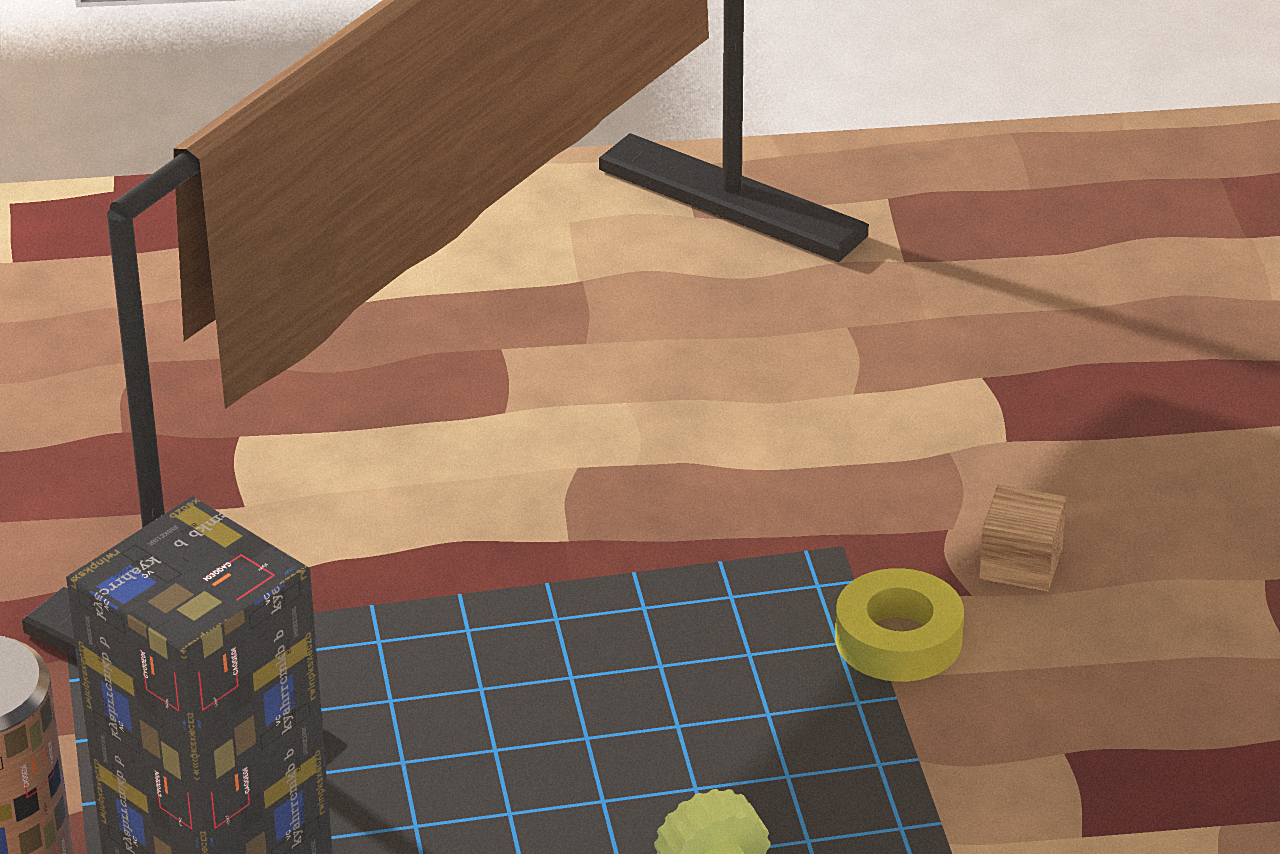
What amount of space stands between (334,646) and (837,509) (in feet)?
0.87

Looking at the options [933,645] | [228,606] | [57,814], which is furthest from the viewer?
[933,645]

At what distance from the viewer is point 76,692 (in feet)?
5.91

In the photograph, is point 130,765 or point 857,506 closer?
point 130,765

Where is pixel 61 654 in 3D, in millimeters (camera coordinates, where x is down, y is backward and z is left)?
(109, -1822, 277)

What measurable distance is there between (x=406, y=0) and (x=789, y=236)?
382 millimetres

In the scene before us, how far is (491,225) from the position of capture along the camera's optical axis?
6.900ft

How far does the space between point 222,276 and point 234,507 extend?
229mm

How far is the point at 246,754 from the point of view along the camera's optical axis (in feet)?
5.13

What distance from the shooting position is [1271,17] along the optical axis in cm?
363.1

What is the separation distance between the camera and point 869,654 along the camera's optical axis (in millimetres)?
1798

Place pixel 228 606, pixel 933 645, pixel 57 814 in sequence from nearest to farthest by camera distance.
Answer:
pixel 228 606 < pixel 57 814 < pixel 933 645

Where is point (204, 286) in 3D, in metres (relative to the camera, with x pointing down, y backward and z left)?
(-0.064, -1.734, 0.199)

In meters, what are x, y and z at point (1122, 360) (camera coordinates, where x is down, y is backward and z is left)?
(-0.035, -2.001, -0.254)

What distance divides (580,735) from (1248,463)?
1.287 ft

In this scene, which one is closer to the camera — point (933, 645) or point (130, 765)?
point (130, 765)

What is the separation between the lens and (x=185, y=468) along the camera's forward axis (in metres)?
1.94

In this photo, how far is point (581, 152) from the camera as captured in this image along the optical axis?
2160 mm

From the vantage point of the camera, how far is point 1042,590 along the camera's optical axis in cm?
185.3

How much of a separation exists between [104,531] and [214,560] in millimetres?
361

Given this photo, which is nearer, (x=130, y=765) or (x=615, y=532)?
(x=130, y=765)

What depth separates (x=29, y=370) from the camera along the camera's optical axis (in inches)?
78.78

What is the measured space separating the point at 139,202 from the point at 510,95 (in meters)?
0.27
